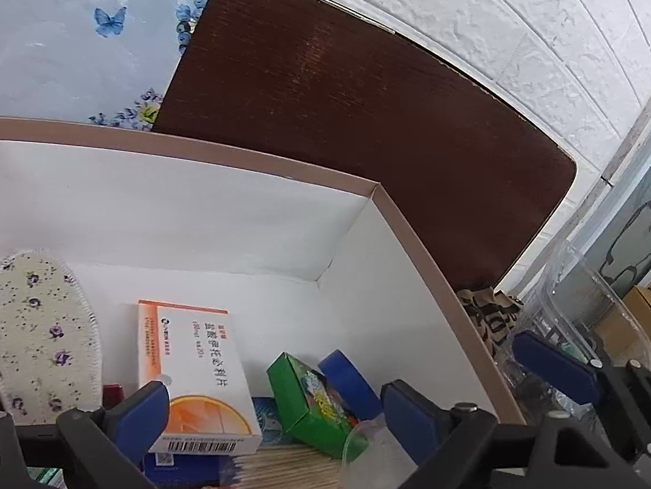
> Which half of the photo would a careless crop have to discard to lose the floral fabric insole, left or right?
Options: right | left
left
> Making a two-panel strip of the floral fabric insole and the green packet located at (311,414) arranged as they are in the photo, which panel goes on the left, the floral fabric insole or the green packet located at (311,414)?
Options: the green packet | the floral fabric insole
the floral fabric insole
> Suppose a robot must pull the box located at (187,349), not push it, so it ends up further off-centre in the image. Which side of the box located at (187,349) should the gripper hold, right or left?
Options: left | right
left
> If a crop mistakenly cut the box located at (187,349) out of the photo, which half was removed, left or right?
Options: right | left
left
